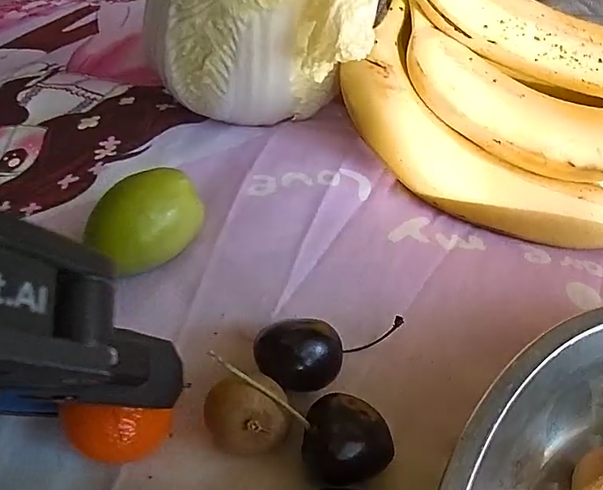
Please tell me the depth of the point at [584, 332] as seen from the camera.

Roughly 14.6 centimetres

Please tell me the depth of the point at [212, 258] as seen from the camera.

Roughly 19.8 centimetres

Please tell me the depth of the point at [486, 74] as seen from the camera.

Roughly 20.6 centimetres

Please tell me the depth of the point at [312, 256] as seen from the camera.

Roughly 20.1 centimetres

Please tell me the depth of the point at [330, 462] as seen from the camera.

Roughly 13.0 centimetres

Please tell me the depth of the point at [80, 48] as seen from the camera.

Roughly 35.0 centimetres

